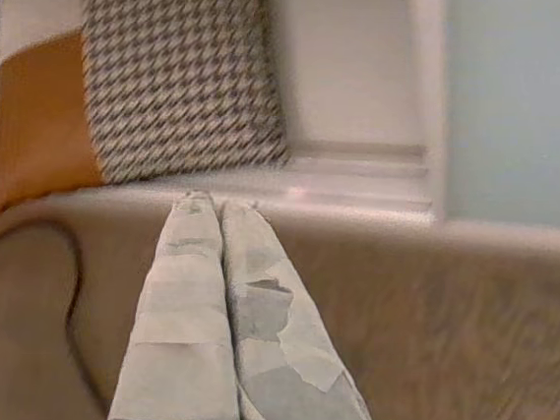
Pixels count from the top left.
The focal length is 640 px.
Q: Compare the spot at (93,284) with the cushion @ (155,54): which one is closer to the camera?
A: cushion @ (155,54)
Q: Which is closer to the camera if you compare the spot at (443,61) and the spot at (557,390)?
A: spot at (443,61)
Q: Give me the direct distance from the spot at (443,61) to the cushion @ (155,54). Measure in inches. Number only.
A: 19.2
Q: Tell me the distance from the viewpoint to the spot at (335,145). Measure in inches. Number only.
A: 34.2
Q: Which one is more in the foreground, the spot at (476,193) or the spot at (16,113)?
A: spot at (476,193)
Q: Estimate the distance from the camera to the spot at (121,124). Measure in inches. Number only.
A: 32.3
